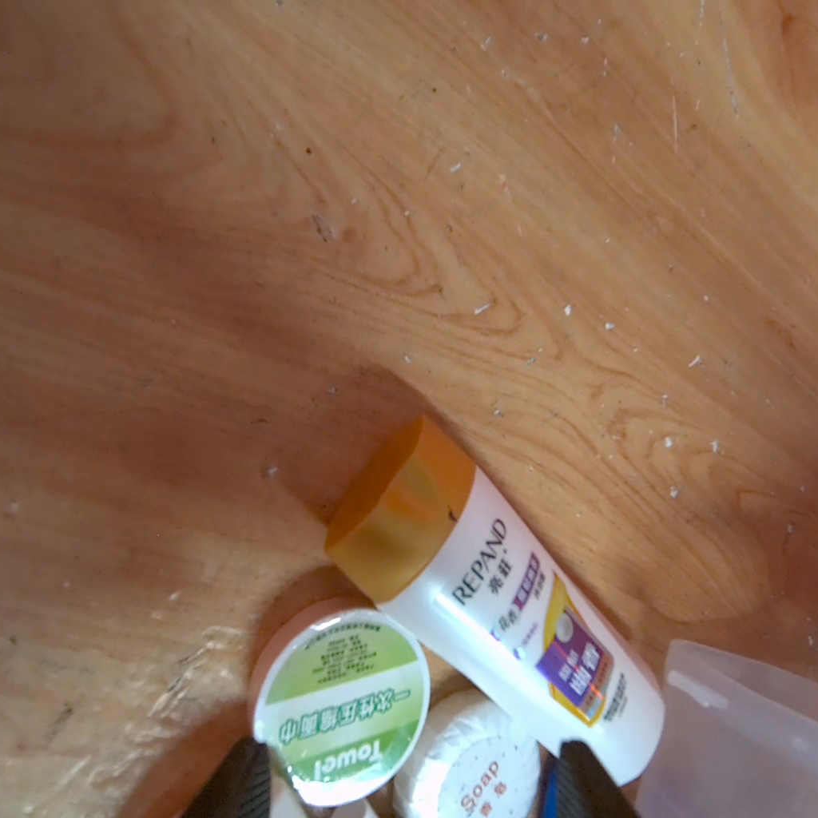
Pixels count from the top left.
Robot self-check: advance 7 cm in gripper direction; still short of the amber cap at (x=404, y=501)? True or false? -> false
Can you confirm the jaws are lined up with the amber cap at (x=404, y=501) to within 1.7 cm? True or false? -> false
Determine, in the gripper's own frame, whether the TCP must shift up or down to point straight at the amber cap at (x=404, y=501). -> up
